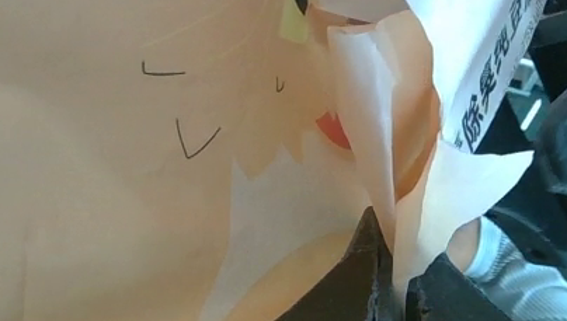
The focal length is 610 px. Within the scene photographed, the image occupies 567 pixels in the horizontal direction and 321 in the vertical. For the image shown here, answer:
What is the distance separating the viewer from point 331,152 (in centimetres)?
15.5

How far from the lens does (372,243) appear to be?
11.5 cm

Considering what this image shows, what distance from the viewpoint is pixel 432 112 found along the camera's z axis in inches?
4.48

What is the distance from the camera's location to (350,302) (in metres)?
0.088

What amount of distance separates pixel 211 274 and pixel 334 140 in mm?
44

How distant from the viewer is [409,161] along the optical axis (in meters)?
0.116

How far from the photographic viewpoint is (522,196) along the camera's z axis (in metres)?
0.200

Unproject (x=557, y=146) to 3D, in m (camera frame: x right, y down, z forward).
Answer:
(0.045, -0.002, 0.095)

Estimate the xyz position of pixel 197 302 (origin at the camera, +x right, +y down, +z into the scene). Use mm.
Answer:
(-20, 34, 154)

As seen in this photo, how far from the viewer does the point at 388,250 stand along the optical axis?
0.367ft

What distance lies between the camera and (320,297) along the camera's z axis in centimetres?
9.1
